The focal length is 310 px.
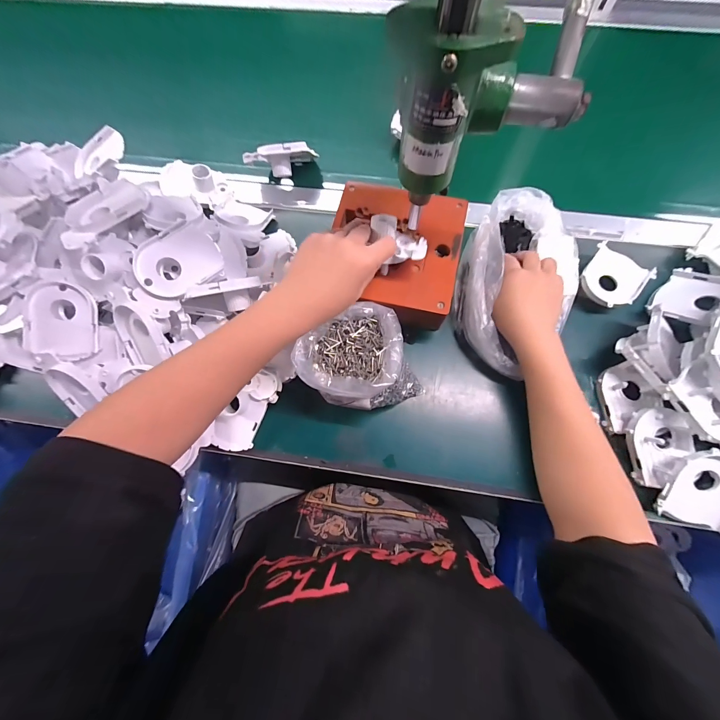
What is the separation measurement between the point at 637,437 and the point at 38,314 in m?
0.670

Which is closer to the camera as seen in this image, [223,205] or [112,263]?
[112,263]

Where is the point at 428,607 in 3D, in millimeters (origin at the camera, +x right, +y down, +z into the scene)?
(44, 159, 202)

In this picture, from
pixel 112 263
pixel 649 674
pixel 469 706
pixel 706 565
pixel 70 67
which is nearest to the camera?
pixel 469 706

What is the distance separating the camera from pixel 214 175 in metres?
0.455

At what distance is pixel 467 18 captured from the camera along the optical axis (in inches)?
6.42

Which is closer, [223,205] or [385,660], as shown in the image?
[385,660]

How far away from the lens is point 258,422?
36.5cm

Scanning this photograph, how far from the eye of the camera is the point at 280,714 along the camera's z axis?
15.8 cm

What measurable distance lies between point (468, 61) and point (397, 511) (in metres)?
0.396

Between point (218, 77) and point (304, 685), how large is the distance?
1.462 m

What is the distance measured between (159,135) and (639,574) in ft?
4.909

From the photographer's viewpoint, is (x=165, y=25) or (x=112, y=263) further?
(x=165, y=25)

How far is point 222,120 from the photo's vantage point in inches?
43.46

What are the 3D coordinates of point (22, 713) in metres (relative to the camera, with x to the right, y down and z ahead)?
(-0.155, 0.162, 0.144)

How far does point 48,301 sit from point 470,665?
1.646 feet

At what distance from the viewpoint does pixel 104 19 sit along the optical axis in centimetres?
82.5

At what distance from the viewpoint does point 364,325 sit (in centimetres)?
34.4

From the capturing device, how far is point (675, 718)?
0.168 meters

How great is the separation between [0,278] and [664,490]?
74.0 centimetres

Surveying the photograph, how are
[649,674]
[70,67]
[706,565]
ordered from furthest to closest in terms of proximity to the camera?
1. [70,67]
2. [706,565]
3. [649,674]

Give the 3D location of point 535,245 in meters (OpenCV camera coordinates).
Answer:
(0.224, -0.146, 0.401)

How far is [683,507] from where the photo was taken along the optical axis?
326 mm
